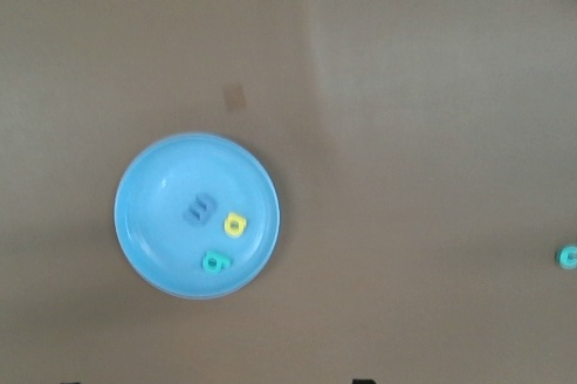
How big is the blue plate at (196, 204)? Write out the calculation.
Real size: about 19.6 cm
Edge pixels: (115, 216), (279, 216)
Apparent size = 279 - 115 = 164 px
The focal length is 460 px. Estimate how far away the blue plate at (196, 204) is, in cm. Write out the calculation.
Distance from the camera = focal length * real size / apparent size = 460 * 19.6 / 164 = 55.0 cm
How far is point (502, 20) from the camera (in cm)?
51.9
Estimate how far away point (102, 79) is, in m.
0.540
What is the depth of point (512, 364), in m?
0.588
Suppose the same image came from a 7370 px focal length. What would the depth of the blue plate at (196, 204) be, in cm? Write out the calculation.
Distance from the camera = focal length * real size / apparent size = 7370 * 19.6 / 164 = 880.8 cm
